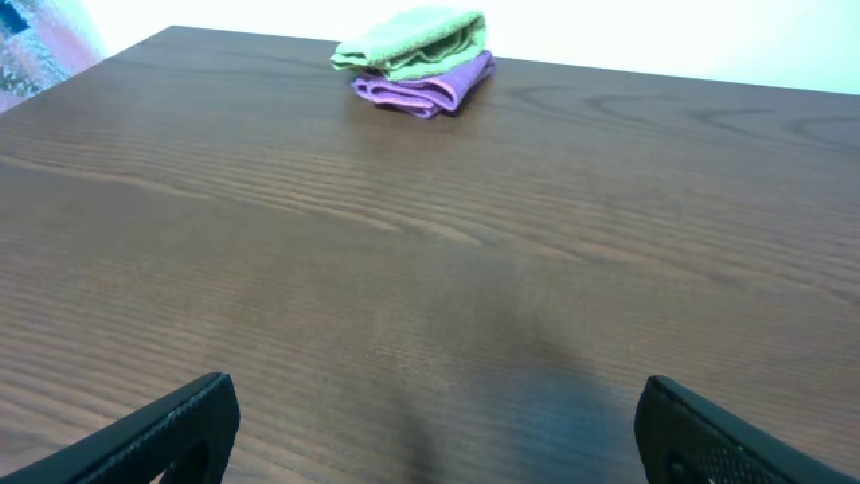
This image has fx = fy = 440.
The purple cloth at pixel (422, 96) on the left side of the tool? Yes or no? yes
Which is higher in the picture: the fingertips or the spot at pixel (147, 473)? The fingertips are higher in the picture.
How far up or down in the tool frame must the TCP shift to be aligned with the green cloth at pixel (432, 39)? The gripper should go 6cm up.
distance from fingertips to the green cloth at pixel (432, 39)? It measures 42cm.
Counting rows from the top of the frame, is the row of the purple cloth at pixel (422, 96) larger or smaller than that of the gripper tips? The row number is smaller for the purple cloth at pixel (422, 96).
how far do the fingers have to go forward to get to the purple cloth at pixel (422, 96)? 39cm or so.
